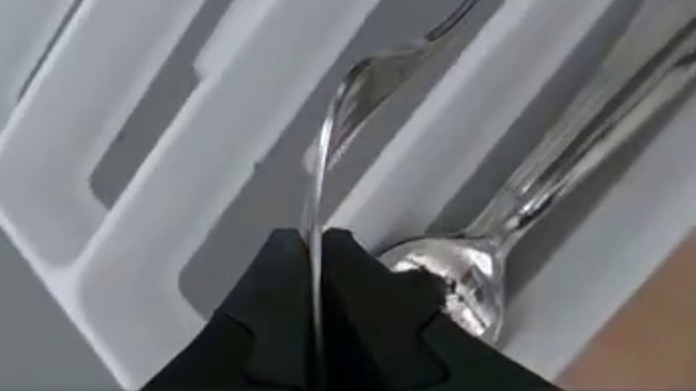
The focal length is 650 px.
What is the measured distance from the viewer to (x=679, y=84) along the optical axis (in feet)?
0.61

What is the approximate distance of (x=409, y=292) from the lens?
3.14 inches

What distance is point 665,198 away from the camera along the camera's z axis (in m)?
0.19

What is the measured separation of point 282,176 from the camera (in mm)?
222

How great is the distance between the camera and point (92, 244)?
22.3 centimetres

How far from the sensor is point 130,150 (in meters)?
0.25

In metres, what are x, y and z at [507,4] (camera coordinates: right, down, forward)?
(0.044, -0.053, 0.184)

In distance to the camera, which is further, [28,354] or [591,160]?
[28,354]

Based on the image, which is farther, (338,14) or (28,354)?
(28,354)

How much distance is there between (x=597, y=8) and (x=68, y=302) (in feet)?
0.62

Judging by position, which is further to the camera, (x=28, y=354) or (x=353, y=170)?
(x=28, y=354)

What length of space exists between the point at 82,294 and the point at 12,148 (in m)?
0.07

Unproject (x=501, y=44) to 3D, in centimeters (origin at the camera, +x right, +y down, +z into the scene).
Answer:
(4.2, -4.2, 18.5)

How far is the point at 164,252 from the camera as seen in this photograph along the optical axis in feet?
0.77

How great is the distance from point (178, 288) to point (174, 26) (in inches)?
3.88

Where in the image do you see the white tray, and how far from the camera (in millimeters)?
(14, 120), 236 millimeters

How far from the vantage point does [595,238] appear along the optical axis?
192 millimetres

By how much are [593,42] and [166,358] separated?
0.16 metres

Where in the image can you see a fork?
(363, 106)
